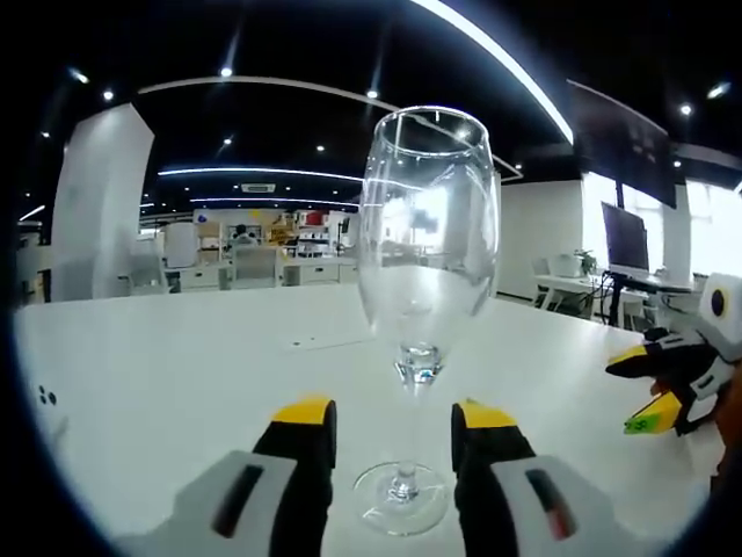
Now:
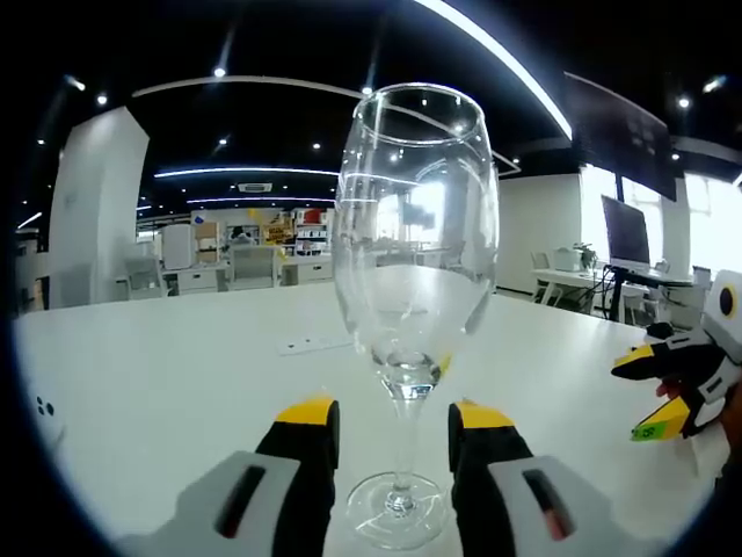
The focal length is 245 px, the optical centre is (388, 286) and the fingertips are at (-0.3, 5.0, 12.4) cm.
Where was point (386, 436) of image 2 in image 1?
[390, 428]
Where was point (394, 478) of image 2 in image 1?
[398, 467]
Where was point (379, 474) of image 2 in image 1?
[383, 463]
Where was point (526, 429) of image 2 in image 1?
[527, 426]
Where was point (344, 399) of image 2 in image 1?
[342, 396]
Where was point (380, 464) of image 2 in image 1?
[384, 454]
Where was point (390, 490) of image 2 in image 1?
[394, 477]
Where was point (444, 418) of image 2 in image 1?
[447, 416]
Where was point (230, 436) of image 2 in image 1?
[230, 433]
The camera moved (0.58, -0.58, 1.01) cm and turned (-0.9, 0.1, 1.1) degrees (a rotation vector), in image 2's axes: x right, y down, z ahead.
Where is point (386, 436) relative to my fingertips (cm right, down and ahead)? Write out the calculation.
Same point in image 1: (390, 428)
Lens distortion: too large to triangulate
Depth by eye ≈ 19.3 cm
Right of the camera ≈ -0.2 cm
Down from the camera ≈ 13.7 cm
From the fingertips = (right, down, depth) − fingertips = (-0.2, 13.7, 19.3) − (-0.3, 5.0, 12.4) = (0.1, 8.7, 6.9) cm
If I closed now, would that point be between the fingertips? no
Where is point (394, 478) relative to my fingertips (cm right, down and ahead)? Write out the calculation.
Same point in image 1: (398, 467)
Lens distortion: too large to triangulate
Depth by eye ≈ 14.3 cm
Right of the camera ≈ 0.5 cm
Down from the camera ≈ 14.5 cm
From the fingertips = (right, down, depth) − fingertips = (0.5, 14.5, 14.3) − (-0.3, 5.0, 12.4) = (0.8, 9.5, 1.9) cm
If I closed now, would that point be between the fingertips? no
